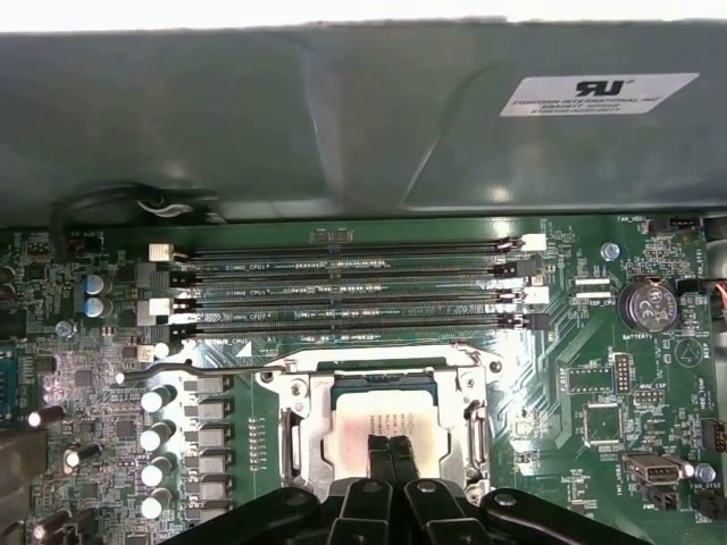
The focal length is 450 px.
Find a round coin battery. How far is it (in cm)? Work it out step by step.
Pixel: (648, 304)
Endpoints: (617, 304), (678, 304)
Size in pixels = 678 − 617 = 61 px
Actual size ≈ 2.4 cm
Depth = focal length × actual size ÷ size in pixels = 450 × 2.4 ÷ 61 = 17.7 cm
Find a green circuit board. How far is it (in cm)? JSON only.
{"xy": [568, 387], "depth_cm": 18.8}
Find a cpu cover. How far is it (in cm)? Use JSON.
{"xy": [304, 436], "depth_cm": 17.6}
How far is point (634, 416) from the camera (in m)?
0.188
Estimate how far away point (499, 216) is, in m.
0.183
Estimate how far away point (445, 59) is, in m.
0.068
